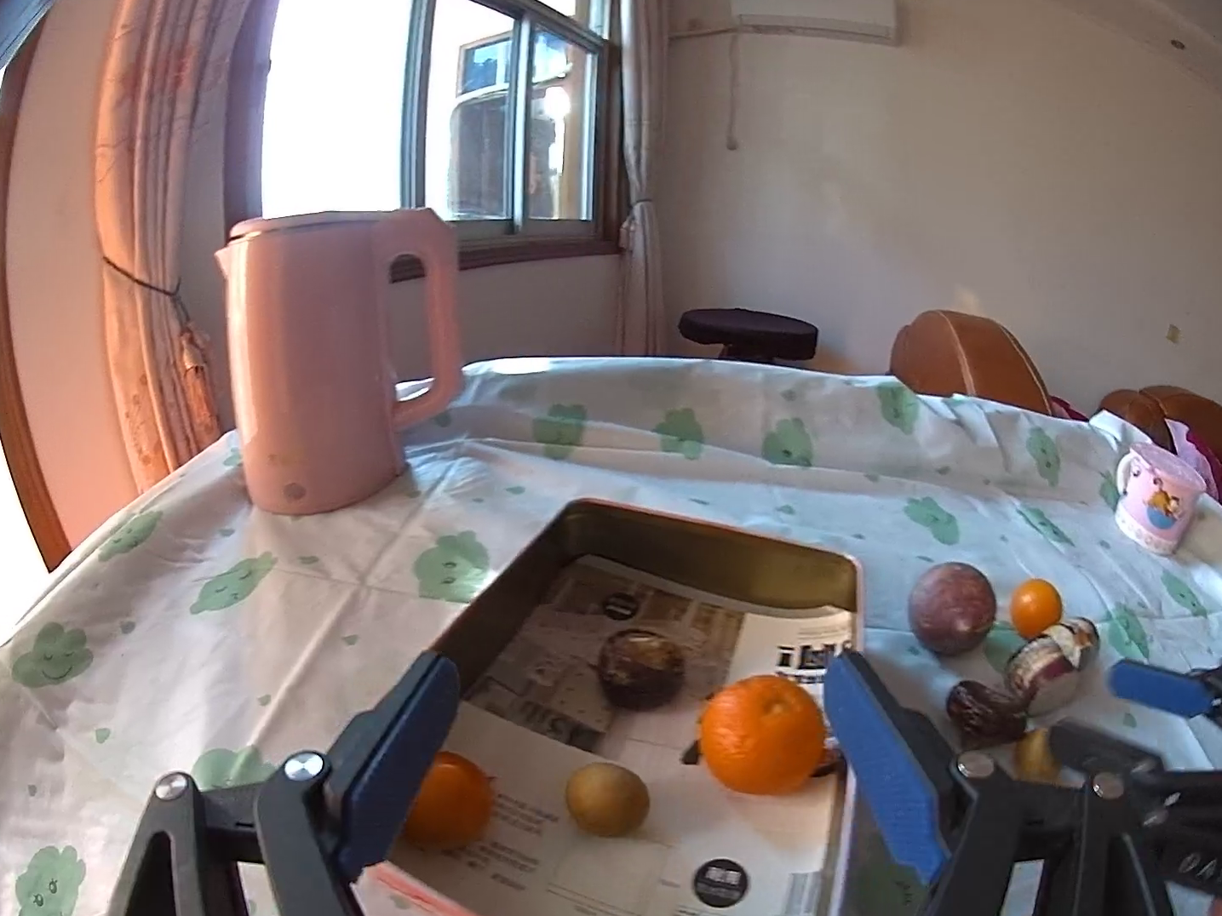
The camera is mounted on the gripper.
Were this image turned on its side counterclockwise, would the pink kettle be shown below or above the dark wrinkled fruit at pixel [641, 666]? Answer: below
Compared with the pink kettle, does the yellow-brown fruit at pixel [606, 797] need the focus ring turned more toward infinity? Answer: no
Which of the pink kettle or the yellow-brown fruit at pixel [606, 797] would a right-to-left scan of the image pass over first? Answer: the yellow-brown fruit
Answer false or true: the dark wrinkled fruit at pixel [641, 666] would be the longer one if set beside the pink kettle. Answer: false
Would a sticker reading 'bigger of the pair' be misplaced if it went on the pink kettle rather than the yellow-brown fruit at pixel [606, 797]? Answer: no
